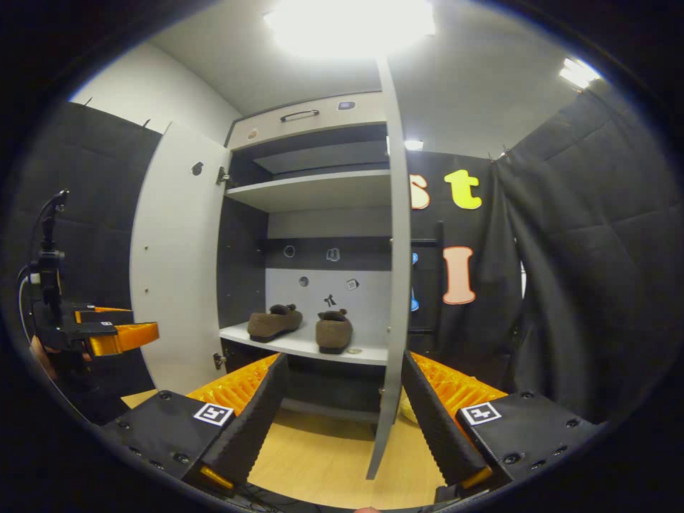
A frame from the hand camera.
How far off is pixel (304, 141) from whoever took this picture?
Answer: Maybe 586 millimeters.
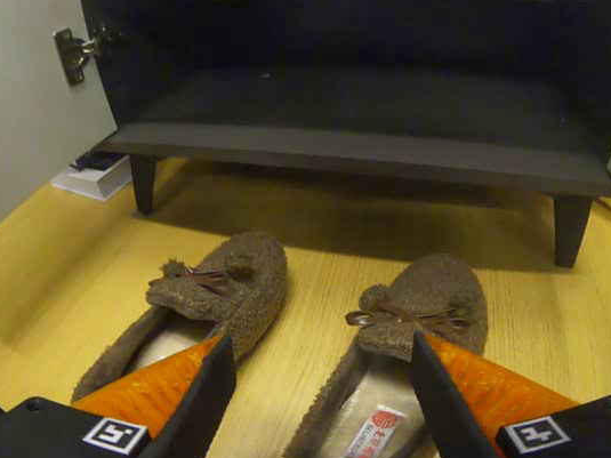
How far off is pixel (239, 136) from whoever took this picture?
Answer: Maybe 290 millimeters.
